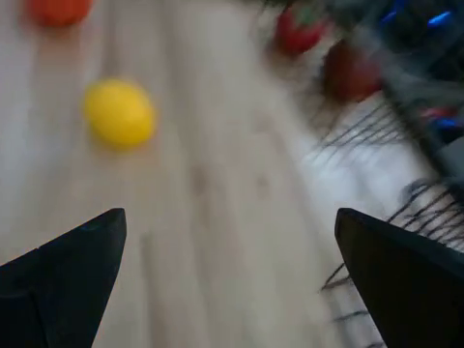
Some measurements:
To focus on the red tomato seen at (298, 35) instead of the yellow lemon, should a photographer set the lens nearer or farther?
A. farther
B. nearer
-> A
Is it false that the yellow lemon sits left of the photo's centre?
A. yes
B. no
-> B
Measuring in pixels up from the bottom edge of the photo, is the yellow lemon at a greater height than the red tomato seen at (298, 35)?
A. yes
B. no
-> B
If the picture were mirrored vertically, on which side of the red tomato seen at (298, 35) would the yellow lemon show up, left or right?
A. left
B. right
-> A
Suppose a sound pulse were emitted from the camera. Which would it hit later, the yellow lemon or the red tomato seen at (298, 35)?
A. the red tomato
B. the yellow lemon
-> A
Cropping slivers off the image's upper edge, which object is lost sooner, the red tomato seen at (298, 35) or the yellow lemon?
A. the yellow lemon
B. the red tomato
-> B
